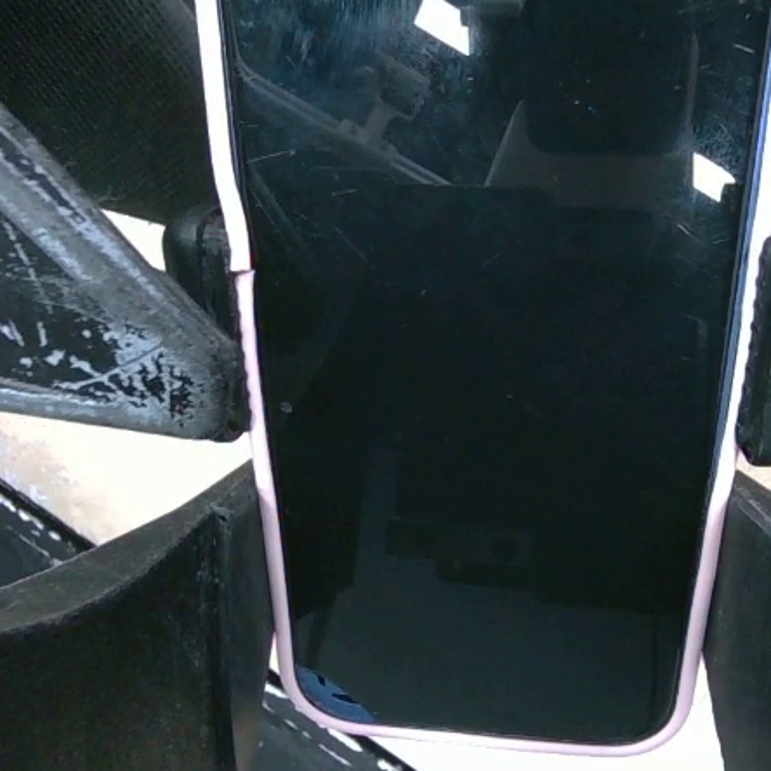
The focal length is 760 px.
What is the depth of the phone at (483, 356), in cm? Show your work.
Real span ≈ 7.0 cm
Endpoints: (245, 356), (738, 356)
Span in the image = 738 - 245 = 493 px
Depth = focal length × real span / span in the image = 760 × 7.0 / 493 = 10.8 cm
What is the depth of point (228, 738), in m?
0.11
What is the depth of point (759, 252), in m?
0.10
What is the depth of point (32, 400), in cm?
9.3
